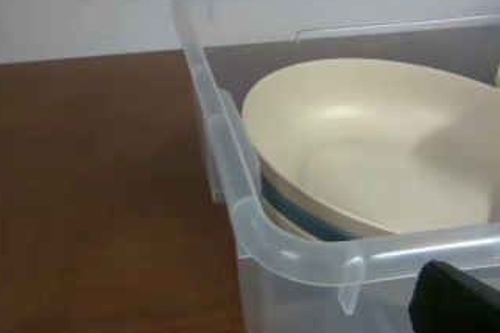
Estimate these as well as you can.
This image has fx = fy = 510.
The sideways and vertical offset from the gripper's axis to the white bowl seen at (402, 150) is 165 millimeters right and 115 millimeters down.
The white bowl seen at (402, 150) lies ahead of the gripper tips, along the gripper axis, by 250 millimeters.
